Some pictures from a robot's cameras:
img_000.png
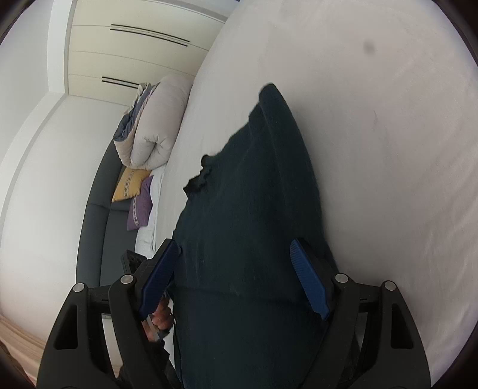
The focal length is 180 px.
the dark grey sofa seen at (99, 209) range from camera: 1375 mm.
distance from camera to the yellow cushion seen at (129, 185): 1327 mm.
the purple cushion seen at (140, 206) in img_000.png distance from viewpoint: 1230 mm.
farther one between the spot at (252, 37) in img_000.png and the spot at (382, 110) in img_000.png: The spot at (252, 37) in img_000.png.
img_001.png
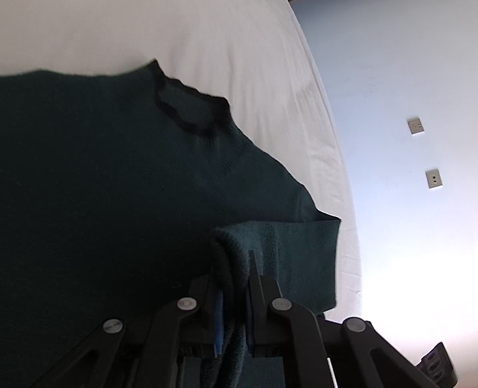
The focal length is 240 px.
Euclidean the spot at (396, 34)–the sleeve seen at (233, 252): 1923 mm.
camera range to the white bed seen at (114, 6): 155 mm.
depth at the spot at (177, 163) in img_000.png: 753 mm.
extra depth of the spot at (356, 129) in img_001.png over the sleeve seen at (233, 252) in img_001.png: 1255 mm.
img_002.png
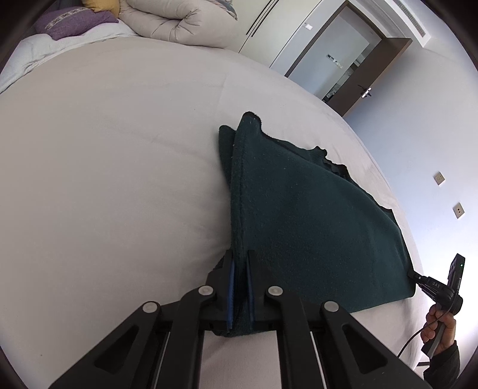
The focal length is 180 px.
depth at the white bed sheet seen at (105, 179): 119 mm.
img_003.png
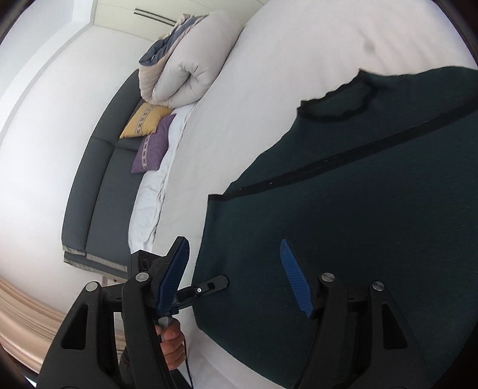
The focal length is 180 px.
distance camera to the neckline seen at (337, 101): 155 mm.
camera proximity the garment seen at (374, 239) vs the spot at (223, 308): The garment seen at (374, 239).
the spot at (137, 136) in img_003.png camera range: 1228 mm.
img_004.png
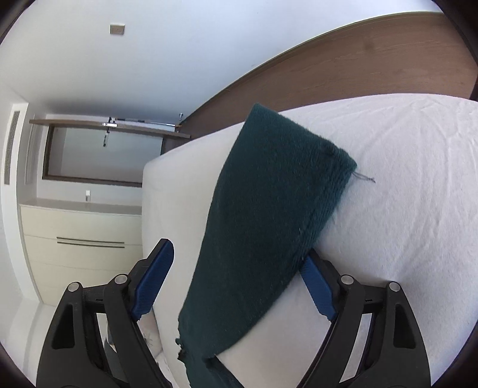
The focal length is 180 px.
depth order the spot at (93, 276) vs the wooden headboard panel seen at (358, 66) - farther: The spot at (93, 276).
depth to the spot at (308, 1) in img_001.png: 1560 mm.
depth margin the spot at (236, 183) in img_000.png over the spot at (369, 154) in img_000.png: 116 mm.
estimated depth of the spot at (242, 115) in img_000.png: 270 mm.
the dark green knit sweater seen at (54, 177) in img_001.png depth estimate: 105 mm.
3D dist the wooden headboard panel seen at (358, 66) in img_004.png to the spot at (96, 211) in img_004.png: 3016 mm.
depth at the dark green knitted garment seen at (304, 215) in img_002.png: 189 mm.
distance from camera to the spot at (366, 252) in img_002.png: 217 mm.
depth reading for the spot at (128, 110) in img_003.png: 1262 mm.
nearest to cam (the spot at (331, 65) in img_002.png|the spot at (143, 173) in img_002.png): The spot at (143, 173) in img_002.png.
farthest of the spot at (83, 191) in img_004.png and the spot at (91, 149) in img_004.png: The spot at (91, 149) in img_004.png.
